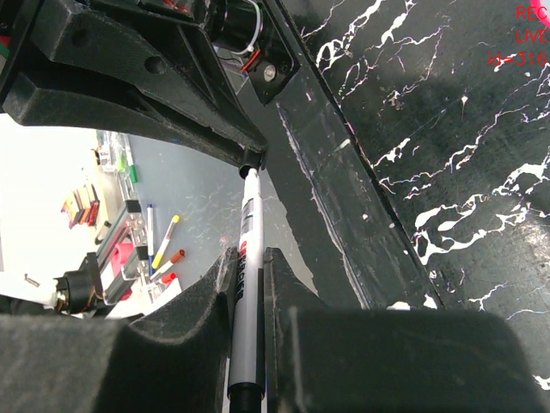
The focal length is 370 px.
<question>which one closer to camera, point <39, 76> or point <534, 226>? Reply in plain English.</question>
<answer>Point <39, 76>, by the look of it.</answer>
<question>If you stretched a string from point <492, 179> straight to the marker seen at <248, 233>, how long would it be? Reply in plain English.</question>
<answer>8.4 in</answer>
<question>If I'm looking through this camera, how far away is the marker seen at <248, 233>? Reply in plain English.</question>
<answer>Roughly 6.0 in.</answer>
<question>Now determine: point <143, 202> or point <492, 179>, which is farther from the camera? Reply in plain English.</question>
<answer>The farther one is point <143, 202>.</answer>
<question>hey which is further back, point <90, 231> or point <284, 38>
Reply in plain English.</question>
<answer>It's point <90, 231>.</answer>
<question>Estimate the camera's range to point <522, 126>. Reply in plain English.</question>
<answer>Looks like 10.3 in.</answer>
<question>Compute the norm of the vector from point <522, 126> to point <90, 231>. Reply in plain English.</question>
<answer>Looks like 90.4 in.</answer>
